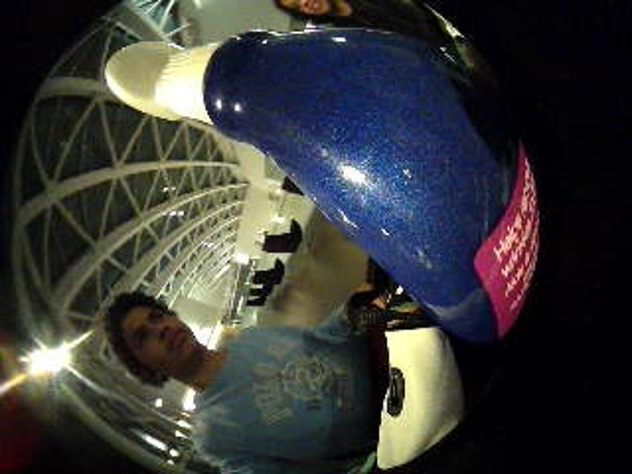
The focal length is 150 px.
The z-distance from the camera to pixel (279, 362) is 11.0 in.
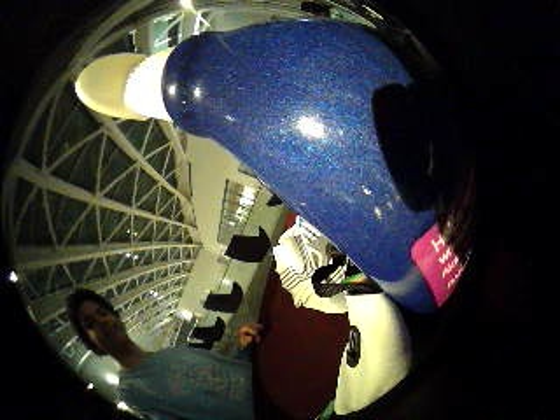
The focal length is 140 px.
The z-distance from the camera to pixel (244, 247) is 88.4 in.
